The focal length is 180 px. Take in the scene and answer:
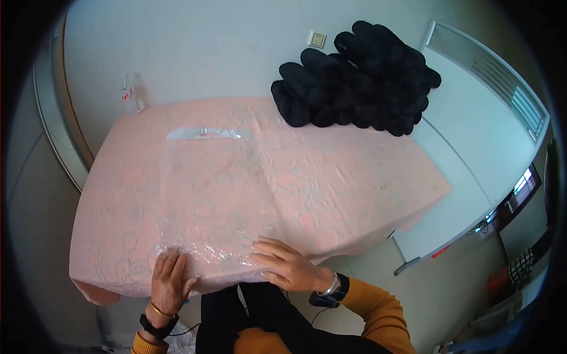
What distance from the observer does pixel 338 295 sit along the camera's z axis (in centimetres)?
30.5

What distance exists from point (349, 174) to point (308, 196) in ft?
0.633

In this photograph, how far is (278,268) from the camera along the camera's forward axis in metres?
0.305

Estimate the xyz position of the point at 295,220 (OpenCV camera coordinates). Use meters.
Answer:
(0.034, 0.089, 0.447)

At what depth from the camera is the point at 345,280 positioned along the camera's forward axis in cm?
32.4

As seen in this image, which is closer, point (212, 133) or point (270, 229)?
point (270, 229)

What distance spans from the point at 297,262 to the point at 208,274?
0.604 ft

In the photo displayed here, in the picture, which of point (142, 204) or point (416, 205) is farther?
point (416, 205)

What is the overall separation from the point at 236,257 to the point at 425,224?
1.315 metres

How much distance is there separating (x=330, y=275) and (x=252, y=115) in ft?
2.128

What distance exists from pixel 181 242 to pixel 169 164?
24.4cm

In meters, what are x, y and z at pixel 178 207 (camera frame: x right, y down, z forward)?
(-0.253, 0.055, 0.389)

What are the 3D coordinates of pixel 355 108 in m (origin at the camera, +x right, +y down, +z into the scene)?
(0.334, -0.352, 0.726)

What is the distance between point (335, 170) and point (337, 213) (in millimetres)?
172

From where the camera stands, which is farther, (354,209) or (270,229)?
(354,209)

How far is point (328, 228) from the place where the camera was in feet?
1.470

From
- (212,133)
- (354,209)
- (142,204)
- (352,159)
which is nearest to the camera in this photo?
(142,204)

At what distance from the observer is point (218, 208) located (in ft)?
1.369

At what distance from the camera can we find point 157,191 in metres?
0.399

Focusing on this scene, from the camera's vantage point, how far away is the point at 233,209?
42.5 cm

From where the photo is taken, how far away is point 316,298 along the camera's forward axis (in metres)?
0.325

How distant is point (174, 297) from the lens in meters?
0.244

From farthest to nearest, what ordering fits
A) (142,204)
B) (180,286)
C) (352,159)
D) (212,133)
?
(352,159)
(212,133)
(142,204)
(180,286)
